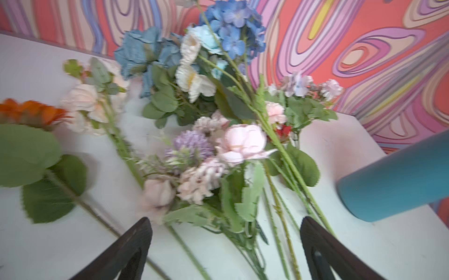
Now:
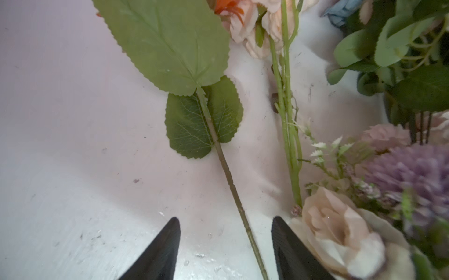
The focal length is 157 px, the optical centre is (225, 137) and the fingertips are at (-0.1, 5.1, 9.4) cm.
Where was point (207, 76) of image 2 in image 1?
[48, 160]
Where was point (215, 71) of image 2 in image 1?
[53, 155]
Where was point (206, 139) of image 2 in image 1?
[67, 200]
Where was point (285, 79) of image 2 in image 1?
[117, 139]
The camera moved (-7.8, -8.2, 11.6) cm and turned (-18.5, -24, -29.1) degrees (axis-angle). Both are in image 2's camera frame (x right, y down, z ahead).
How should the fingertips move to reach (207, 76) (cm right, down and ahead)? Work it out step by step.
In image 1: (48, 160)
Lens distortion: small
With the camera's turn undone = (48, 160) rotated by (18.5, 24, 29.1) degrees = (164, 54)
Shift in x = 164 − 207 = -43 px
Pixels from centre = 164 − 225 = -61 px
Depth = (focal length × move right − pixels from centre × move ahead) ÷ shift = (157 × (-7.8) − (-61) × 11.6) ÷ (-43) = (-1224.6 − (-707.6)) ÷ (-43) = -517 ÷ (-43) = 12.0 cm
Right of the camera ≈ -1.4 cm
Down from the camera ≈ -4.4 cm
From the fingertips = (right, down, depth) − fingertips = (-1.4, -4.4, 12.0) − (-0.1, 5.1, 9.4) = (-1.3, -9.5, 2.6) cm
Between the fingers? no
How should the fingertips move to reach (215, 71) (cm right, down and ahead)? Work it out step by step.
In image 1: (53, 155)
Lens distortion: small
With the camera's turn undone = (53, 155) rotated by (18.5, 24, 29.1) degrees = (168, 52)
Shift in x = 168 − 215 = -47 px
Pixels from centre = 168 − 225 = -57 px
Depth = (focal length × move right − pixels from centre × move ahead) ÷ shift = (157 × (-7.8) − (-57) × 11.6) ÷ (-47) = (-1224.6 − (-661.2)) ÷ (-47) = -563.4 ÷ (-47) = 12.0 cm
Right of the camera ≈ -0.8 cm
Down from the camera ≈ -4.7 cm
From the fingertips = (right, down, depth) − fingertips = (-0.8, -4.7, 12.0) − (-0.1, 5.1, 9.4) = (-0.7, -9.8, 2.6) cm
Between the fingers? no
